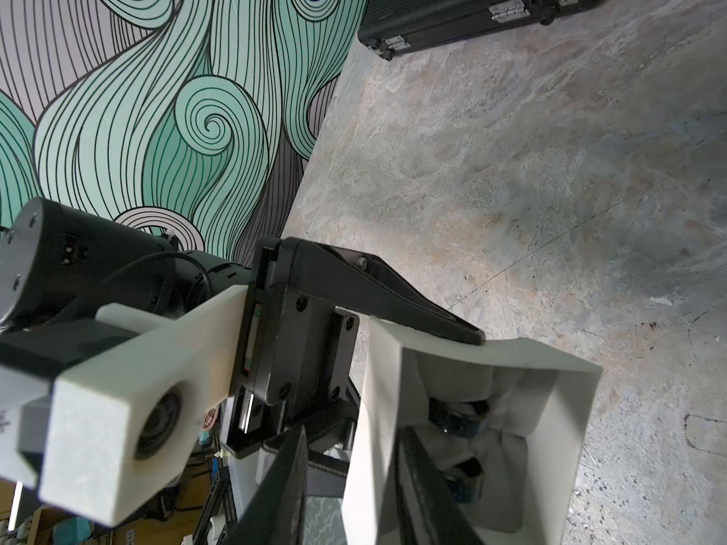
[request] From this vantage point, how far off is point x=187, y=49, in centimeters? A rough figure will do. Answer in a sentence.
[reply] The distance from the camera to point x=187, y=49 is 50 centimeters.
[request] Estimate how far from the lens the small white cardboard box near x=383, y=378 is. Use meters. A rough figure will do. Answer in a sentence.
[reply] The small white cardboard box near x=383, y=378 has a depth from the camera of 0.10 meters.
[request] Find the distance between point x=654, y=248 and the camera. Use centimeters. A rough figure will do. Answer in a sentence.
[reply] The depth of point x=654, y=248 is 23 centimeters.
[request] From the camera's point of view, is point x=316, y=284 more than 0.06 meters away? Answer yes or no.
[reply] Yes.
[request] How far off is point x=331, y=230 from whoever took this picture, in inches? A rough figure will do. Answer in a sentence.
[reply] Looking through the camera, point x=331, y=230 is about 21 inches away.
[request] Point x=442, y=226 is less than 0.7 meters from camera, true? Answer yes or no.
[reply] Yes.
